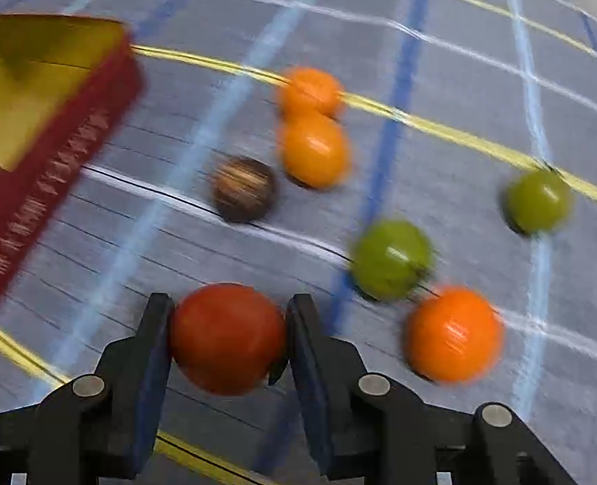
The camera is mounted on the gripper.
**Question:** How far back from the lens is the dark brown fruit at pixel (245, 187)?
**Answer:** 19.5 centimetres.

**Question:** i need the depth for pixel (24, 67)
**Answer:** 26.2 centimetres.

**Question:** what depth is pixel (436, 144) at
**Answer:** 24.3 centimetres.

